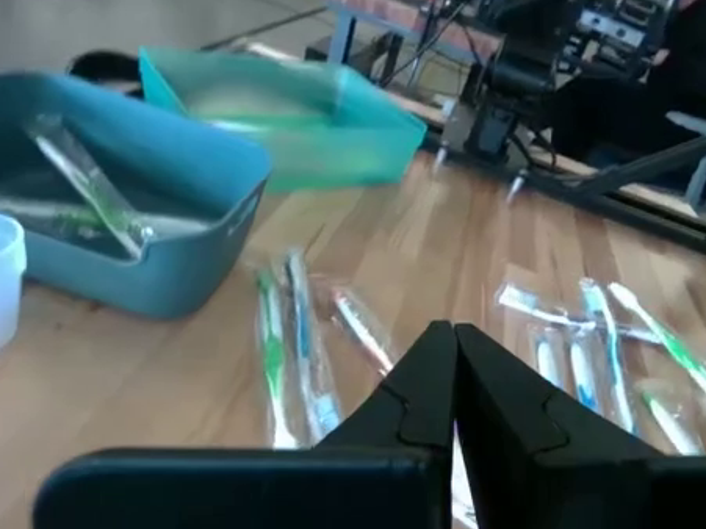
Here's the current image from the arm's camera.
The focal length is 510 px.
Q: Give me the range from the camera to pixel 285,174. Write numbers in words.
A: Nineteen inches
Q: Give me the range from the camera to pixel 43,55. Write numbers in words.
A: One hundred six inches
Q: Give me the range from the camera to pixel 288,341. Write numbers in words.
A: Thirteen inches
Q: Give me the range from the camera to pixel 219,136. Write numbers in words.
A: Fifteen inches
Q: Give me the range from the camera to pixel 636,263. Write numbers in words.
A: Twenty-two inches
